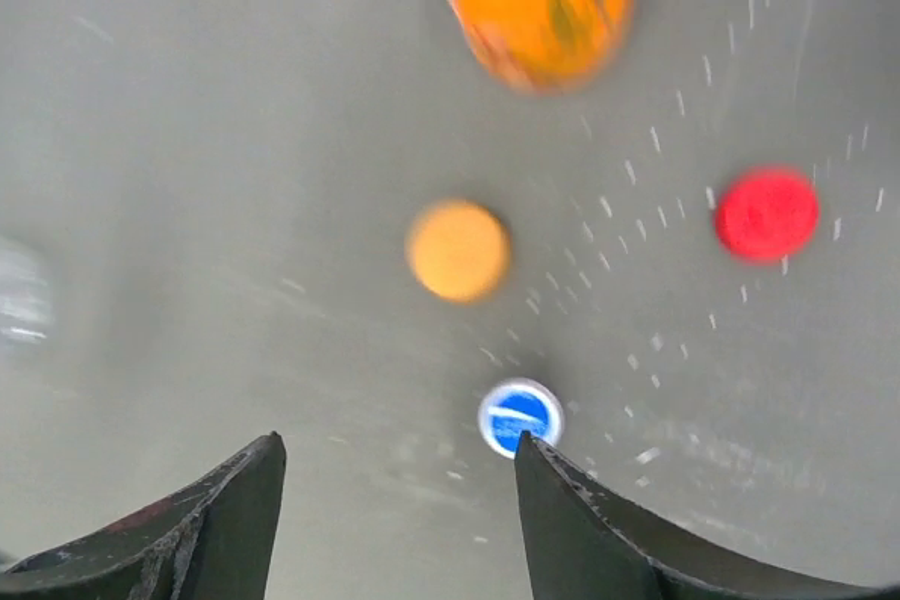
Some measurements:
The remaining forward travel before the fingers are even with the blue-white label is 6 cm.
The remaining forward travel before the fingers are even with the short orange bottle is 13 cm.
